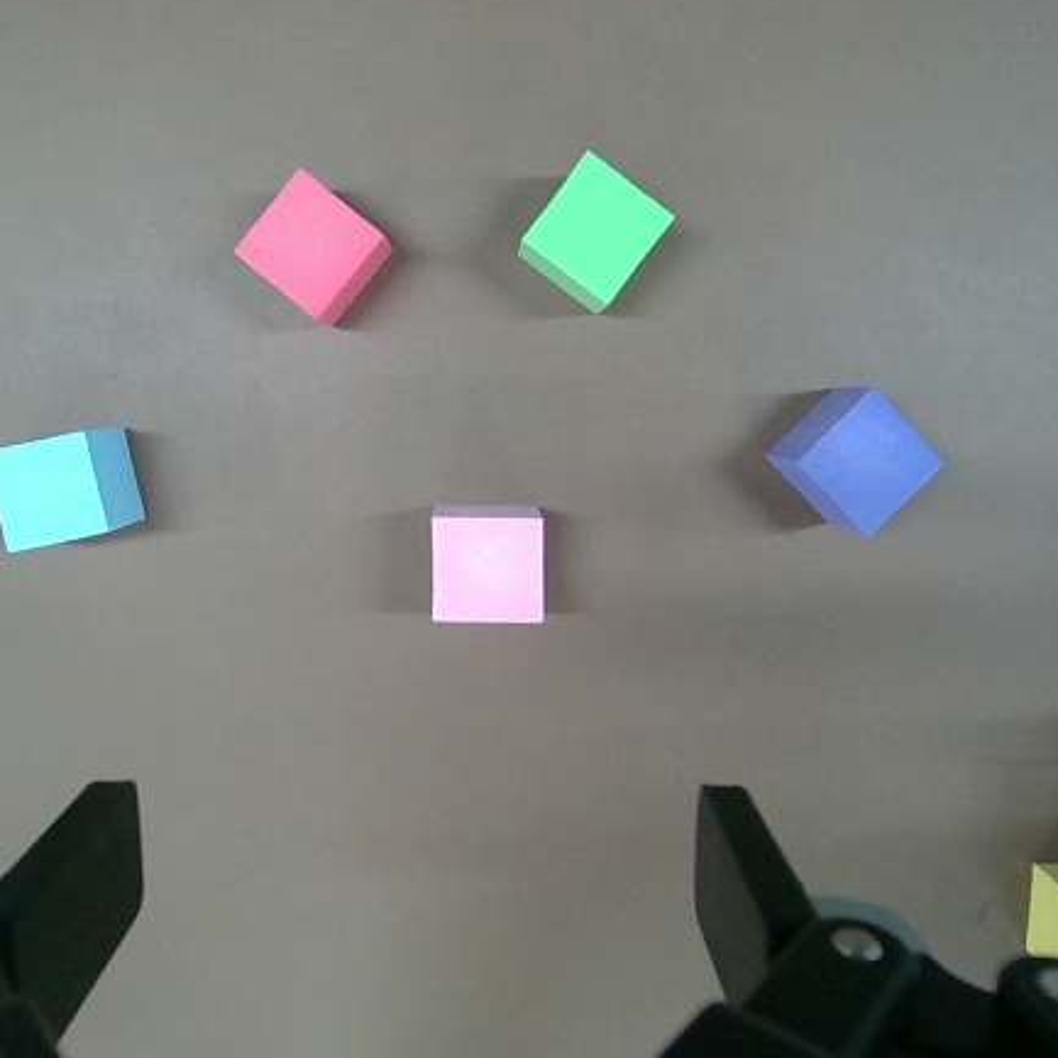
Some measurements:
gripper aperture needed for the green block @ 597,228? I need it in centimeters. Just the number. 6
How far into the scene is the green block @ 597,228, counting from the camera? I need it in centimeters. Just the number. 51
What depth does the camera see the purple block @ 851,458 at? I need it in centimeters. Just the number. 53
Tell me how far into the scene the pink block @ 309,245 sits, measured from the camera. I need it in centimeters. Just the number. 52
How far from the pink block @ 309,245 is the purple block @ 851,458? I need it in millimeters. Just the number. 322
